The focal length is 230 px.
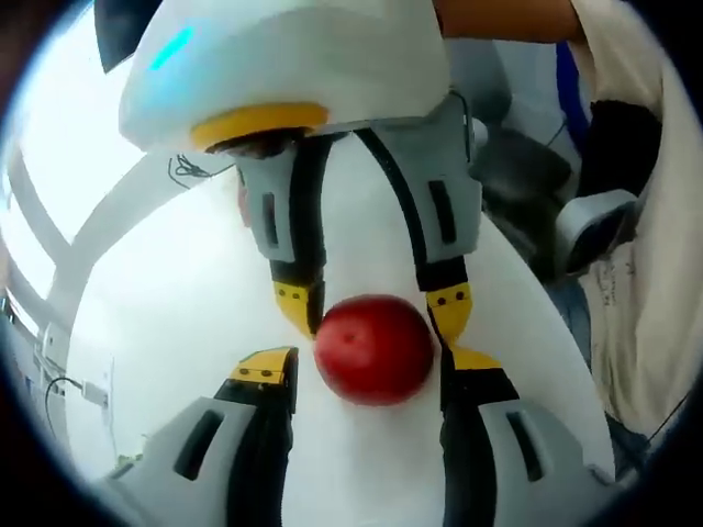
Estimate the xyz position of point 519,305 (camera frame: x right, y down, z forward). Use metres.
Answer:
(0.120, 0.041, 0.142)

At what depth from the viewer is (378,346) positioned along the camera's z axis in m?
0.106

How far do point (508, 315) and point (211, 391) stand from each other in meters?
0.251

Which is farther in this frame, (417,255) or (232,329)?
(232,329)

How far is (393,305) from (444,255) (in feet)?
0.138

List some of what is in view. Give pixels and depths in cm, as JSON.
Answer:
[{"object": "white tabletop", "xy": [198, 329], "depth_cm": 18.9}, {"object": "round red tomato", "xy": [374, 349], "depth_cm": 10.6}]

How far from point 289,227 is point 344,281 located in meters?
0.096

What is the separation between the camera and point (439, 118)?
0.221 ft

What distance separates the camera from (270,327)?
7.03 inches

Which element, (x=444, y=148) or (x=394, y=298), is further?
(x=394, y=298)

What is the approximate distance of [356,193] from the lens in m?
0.269

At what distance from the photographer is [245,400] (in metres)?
0.061

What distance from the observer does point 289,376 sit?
95 mm

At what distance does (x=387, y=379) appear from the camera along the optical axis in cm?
10.1

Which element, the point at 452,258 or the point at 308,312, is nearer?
the point at 452,258

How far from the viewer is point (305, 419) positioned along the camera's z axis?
125mm

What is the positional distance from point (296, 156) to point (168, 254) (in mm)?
369

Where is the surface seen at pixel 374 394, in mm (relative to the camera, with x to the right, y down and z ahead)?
(7, 73, 103)
